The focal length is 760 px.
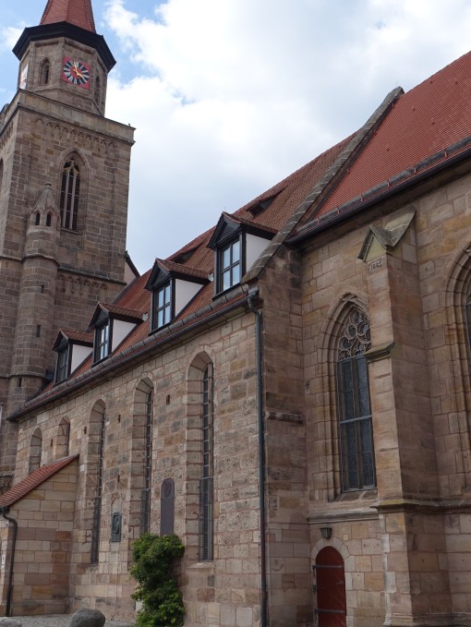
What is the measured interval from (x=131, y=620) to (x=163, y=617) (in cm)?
265

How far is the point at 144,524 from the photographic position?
1907 cm

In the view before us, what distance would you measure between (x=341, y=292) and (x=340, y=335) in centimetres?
86

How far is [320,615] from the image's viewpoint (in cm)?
1384

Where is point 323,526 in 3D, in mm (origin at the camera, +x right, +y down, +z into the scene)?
(1618, 3916, 13979)

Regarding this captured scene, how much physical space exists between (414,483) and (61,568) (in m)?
13.6

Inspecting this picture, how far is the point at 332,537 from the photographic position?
45.3 feet

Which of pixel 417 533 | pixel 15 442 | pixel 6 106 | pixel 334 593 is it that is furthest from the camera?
pixel 6 106

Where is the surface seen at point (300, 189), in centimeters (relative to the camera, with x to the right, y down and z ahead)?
(170, -323, 1975)

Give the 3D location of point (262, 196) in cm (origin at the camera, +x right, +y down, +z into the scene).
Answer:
(78, -337, 2174)

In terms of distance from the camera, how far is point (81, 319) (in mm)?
30538

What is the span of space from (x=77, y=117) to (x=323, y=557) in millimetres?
24644

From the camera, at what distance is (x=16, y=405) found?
92.4ft

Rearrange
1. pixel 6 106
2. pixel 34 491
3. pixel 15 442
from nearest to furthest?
pixel 34 491 < pixel 15 442 < pixel 6 106

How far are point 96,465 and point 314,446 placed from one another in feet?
30.7

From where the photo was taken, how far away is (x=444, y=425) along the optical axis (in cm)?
1225

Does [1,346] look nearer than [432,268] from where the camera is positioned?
No

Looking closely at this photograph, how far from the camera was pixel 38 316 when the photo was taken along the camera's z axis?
29.1 metres

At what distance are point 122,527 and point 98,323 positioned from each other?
743cm

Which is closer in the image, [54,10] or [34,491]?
[34,491]

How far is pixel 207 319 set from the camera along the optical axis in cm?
1667

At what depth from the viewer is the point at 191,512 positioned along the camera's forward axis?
1664cm

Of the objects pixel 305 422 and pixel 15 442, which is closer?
pixel 305 422
